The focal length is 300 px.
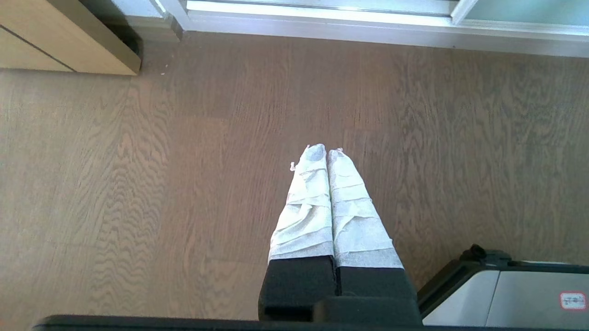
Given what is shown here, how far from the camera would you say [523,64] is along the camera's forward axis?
718 mm

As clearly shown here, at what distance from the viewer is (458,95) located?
71.3 cm

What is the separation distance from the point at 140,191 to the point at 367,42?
2.168 ft

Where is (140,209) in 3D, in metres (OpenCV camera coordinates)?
(-0.364, 0.095, 0.694)

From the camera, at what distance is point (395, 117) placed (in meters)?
0.71

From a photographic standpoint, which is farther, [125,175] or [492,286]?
[125,175]

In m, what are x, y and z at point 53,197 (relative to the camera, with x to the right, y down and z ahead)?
(-0.582, 0.068, 0.704)

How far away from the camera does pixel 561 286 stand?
392 millimetres

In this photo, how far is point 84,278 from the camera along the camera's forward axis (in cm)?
67.3

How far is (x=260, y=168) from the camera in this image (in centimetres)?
70.2

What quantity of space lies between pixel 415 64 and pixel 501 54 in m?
0.21

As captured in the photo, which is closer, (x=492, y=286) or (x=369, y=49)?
(x=492, y=286)

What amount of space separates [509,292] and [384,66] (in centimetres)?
54.1

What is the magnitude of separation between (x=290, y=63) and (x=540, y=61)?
60.8cm

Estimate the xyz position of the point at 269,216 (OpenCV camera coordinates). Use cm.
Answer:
(-6.0, 10.8, 68.4)

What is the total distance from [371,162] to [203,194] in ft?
1.30

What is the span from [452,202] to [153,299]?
70.8 centimetres

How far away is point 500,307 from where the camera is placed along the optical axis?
1.294 feet

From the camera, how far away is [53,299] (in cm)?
66.8

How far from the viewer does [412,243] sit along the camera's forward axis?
26.21 inches

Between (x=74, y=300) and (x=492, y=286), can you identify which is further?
(x=74, y=300)
